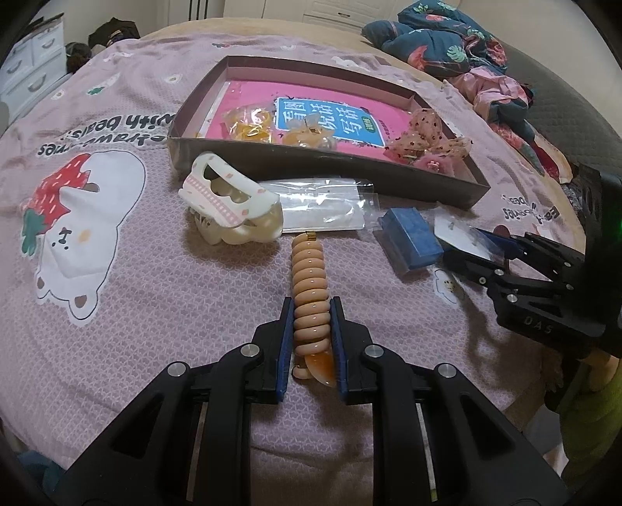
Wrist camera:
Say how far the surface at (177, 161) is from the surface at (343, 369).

0.165 metres.

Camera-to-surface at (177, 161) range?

0.145 metres.

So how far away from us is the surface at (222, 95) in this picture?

0.235 metres.

